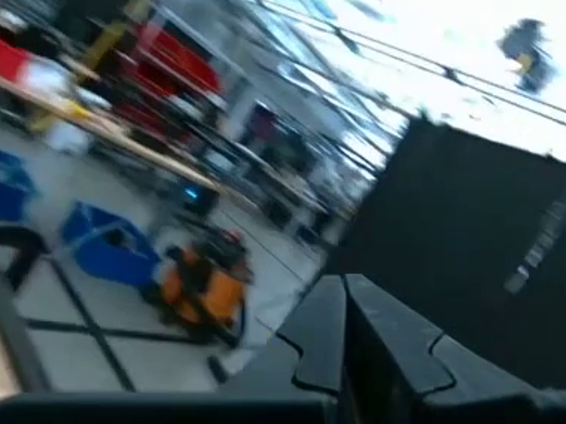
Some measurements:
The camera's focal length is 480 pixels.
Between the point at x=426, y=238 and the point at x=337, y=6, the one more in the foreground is the point at x=426, y=238.
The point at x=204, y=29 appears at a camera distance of 4.52 m.
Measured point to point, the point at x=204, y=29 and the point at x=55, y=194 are 2.18 m apart.
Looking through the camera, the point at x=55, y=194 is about 3.29 m away.
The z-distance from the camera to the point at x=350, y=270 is 2.51 m.
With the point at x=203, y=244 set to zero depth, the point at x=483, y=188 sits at -0.63 m.
